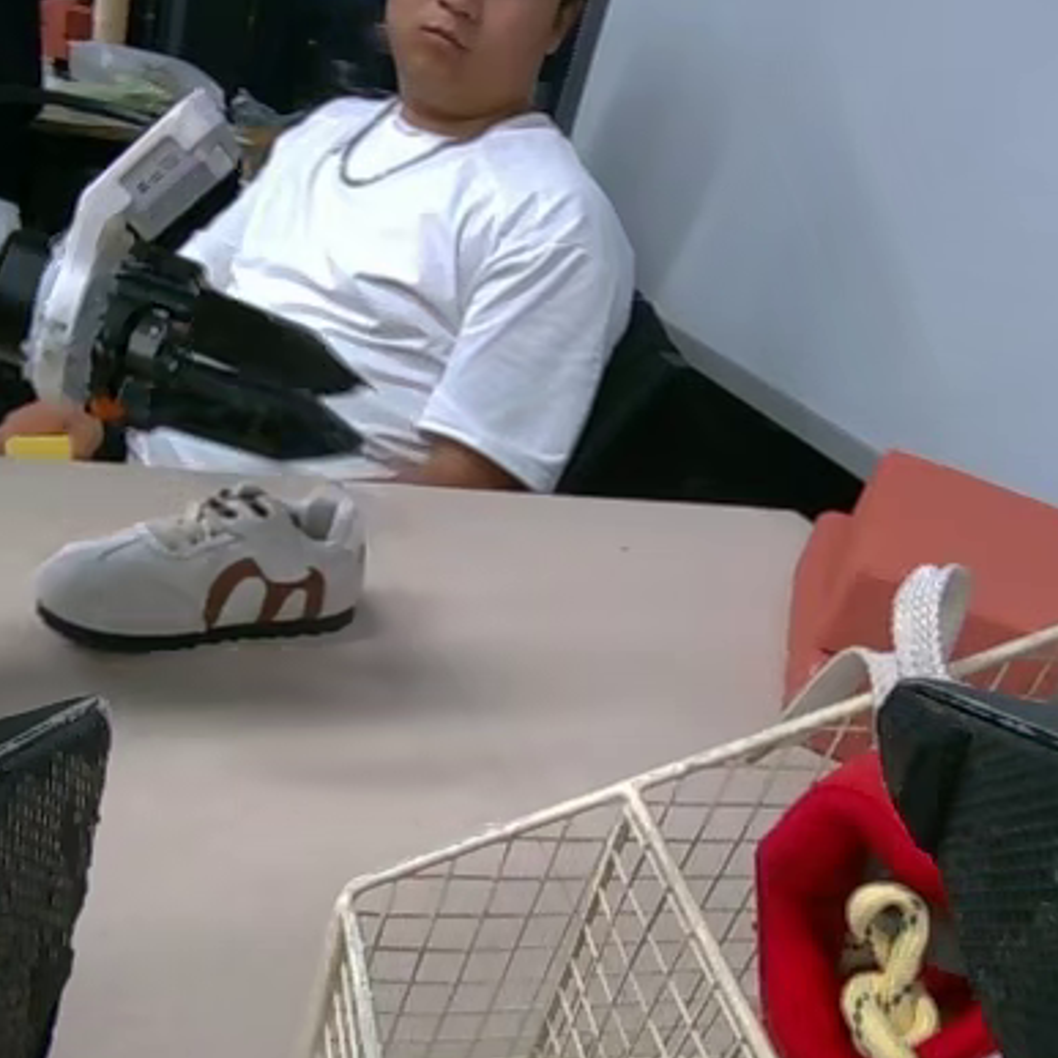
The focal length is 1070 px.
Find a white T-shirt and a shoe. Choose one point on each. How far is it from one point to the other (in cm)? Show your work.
White T-shirt: at (463, 277), depth ≈ 91.9 cm
Shoe: at (252, 564), depth ≈ 50.2 cm
Difference in the image plane ≈ 29.7 cm
Depth difference = 91.9 - 50.2 = 41.7 cm
Straight-line distance = sqrt(difference in the image plane^2 + depth difference^2) = sqrt(29.7^2 + 41.7^2) = 51.2 cm
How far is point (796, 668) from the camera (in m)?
0.54
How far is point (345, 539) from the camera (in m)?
0.52
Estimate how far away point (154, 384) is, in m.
0.40
